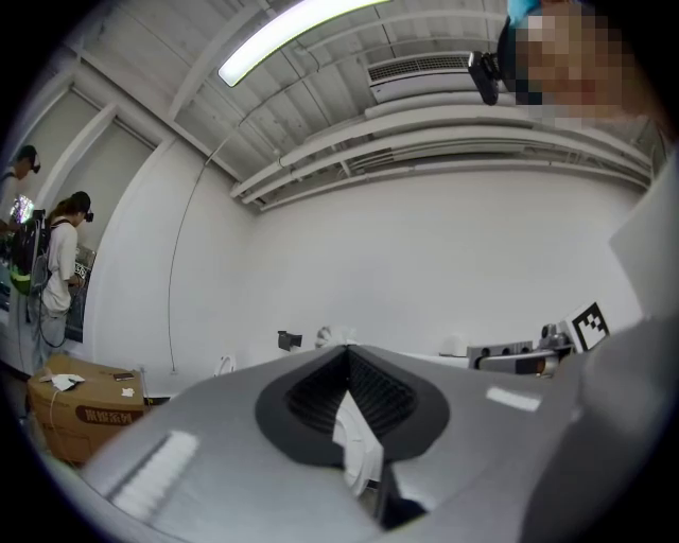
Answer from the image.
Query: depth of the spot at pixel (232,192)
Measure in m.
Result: 1.60 meters.
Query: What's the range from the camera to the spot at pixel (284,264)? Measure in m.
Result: 1.48 meters.
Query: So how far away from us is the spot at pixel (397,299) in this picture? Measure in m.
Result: 0.96 meters.
